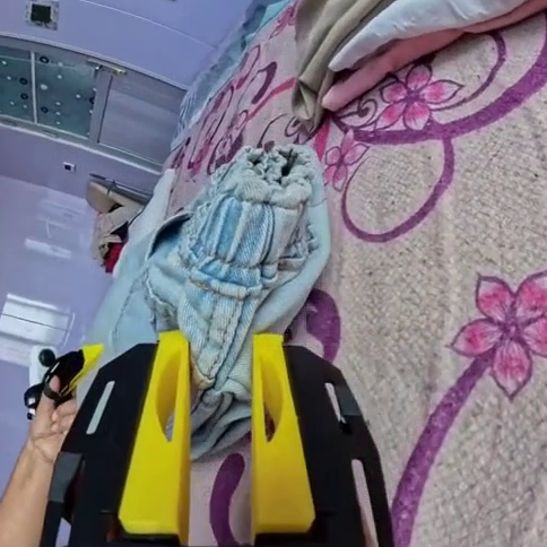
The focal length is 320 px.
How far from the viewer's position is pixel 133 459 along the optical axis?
61mm

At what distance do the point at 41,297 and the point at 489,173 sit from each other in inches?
111.93

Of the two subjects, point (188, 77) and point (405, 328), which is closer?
point (405, 328)

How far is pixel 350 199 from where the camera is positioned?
0.236m

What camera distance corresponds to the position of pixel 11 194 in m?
2.157

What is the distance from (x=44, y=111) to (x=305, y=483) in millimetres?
2315

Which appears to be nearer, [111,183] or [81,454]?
[81,454]

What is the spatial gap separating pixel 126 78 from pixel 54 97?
1.722 ft

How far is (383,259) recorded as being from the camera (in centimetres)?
19.6

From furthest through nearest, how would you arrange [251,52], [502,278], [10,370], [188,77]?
[10,370] > [188,77] > [251,52] > [502,278]

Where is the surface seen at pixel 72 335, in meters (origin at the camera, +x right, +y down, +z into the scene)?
(-1.648, 0.459, 2.260)

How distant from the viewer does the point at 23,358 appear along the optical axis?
199.8cm

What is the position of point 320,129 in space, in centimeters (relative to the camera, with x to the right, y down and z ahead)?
(4.9, -14.2, 30.6)

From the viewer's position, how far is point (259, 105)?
1.571 ft

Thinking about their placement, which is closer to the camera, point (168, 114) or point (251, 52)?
point (251, 52)

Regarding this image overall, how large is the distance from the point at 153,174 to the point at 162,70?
88.3 cm

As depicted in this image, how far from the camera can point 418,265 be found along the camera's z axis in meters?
0.173

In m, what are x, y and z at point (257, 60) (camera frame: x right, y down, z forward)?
(-0.017, -0.426, 0.576)

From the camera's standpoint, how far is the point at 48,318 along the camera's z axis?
2.169 metres

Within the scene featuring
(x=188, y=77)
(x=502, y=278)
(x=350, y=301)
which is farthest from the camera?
(x=188, y=77)

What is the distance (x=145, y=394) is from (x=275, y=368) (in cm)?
4.0

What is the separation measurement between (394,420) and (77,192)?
2924mm

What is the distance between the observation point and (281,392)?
8.7 centimetres
